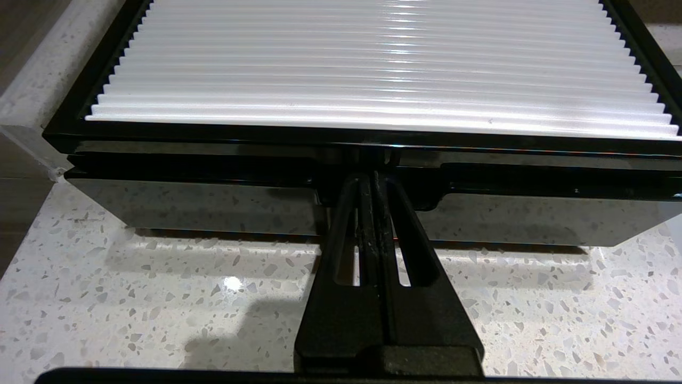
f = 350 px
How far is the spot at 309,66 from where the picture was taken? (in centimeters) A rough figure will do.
~12 cm
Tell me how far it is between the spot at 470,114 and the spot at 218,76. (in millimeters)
~87 mm
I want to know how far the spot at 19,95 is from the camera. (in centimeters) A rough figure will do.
~15 cm
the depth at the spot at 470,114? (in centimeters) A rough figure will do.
~11 cm
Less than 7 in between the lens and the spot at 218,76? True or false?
true
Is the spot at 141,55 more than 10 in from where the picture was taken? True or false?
false
